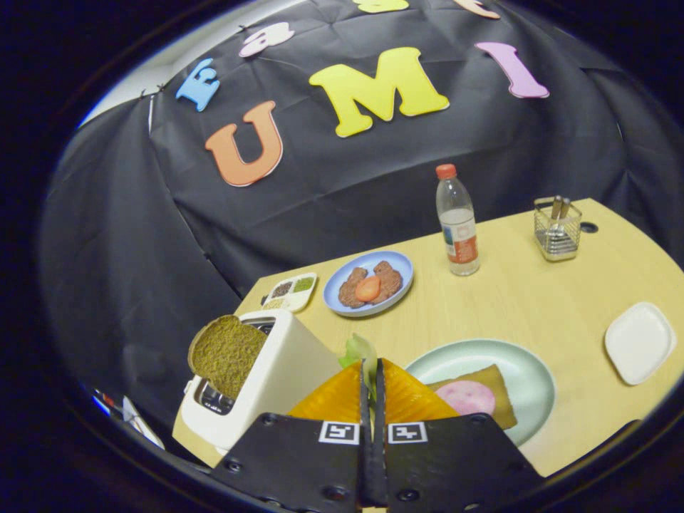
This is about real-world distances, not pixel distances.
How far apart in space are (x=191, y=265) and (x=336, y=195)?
25.43 inches

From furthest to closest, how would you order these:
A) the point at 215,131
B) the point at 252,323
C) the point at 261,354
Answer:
the point at 215,131 → the point at 252,323 → the point at 261,354

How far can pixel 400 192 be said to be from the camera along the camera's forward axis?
0.673 meters

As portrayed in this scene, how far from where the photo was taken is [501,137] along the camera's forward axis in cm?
48.0

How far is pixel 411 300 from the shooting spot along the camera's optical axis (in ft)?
1.349

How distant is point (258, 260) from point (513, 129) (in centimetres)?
108.1

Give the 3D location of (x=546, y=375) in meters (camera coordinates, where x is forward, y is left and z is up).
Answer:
(0.140, -0.221, -0.156)

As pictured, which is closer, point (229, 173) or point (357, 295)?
point (357, 295)

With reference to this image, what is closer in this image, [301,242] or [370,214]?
[370,214]

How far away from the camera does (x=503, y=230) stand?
47.5cm

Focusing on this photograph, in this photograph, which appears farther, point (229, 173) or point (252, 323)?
point (229, 173)

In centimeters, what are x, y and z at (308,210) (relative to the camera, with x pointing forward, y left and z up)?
(76.7, 11.6, 17.9)

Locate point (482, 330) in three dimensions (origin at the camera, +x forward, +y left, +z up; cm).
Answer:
(28.0, -20.5, -13.0)

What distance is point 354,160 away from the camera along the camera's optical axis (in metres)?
0.660

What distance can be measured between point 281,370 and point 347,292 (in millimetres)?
319

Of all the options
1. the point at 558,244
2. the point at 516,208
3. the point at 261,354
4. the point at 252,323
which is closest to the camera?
the point at 261,354

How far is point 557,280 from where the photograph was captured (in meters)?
0.268

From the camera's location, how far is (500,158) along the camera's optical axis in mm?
521

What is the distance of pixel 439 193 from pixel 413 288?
21.8 cm

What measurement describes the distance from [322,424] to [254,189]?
835mm

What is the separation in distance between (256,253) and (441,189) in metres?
0.751

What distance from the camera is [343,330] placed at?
1.362 ft

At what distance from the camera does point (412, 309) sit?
389mm
